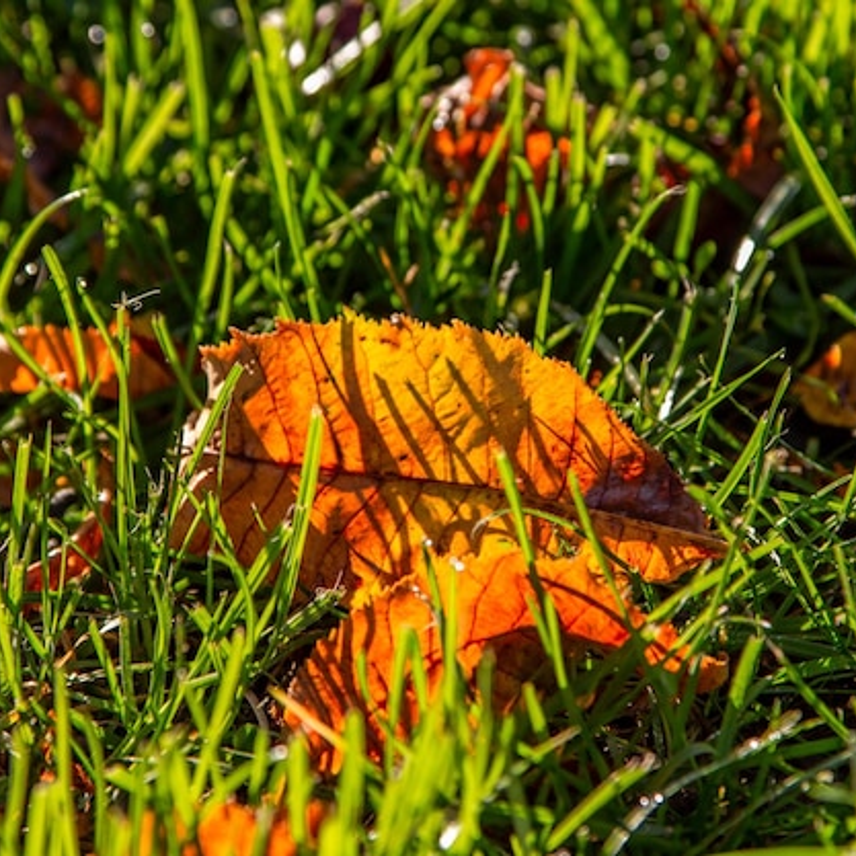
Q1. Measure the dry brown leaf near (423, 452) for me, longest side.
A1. 6.8 centimetres

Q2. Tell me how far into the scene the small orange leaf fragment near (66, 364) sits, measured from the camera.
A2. 36.6 centimetres

